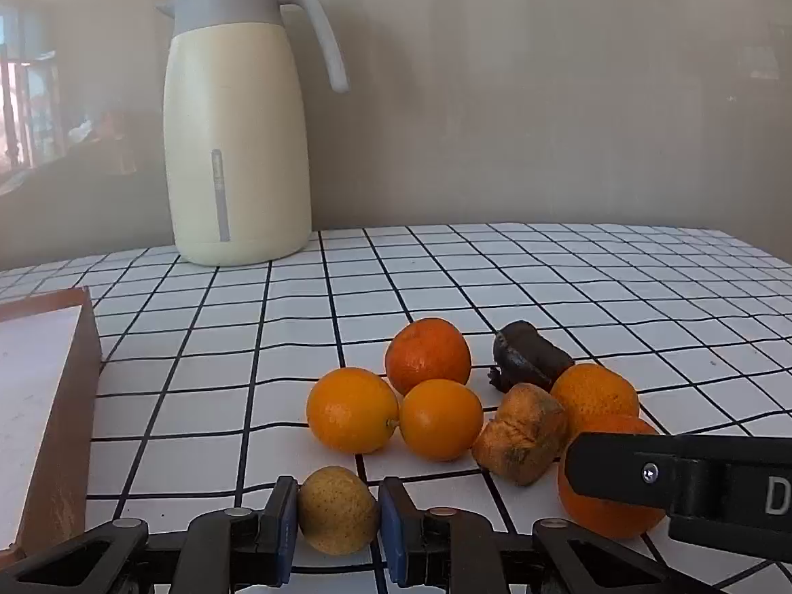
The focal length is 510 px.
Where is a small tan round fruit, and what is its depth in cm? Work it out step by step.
Pixel: (337, 508)
Edge pixels: (337, 466), (337, 554)
Size in the image = 554 - 466 = 88 px
Physical size ≈ 2.6 cm
Depth = focal length · physical size / size in the image = 510 · 2.6 / 88 = 15.1 cm
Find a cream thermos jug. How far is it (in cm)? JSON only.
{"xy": [231, 102], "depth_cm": 37.2}
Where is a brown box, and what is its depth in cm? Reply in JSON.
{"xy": [47, 516], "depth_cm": 12.4}
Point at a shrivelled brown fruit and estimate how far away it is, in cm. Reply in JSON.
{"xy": [522, 440], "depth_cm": 16.4}
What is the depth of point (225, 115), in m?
0.375
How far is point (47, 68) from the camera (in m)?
0.443
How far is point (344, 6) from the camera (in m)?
0.446
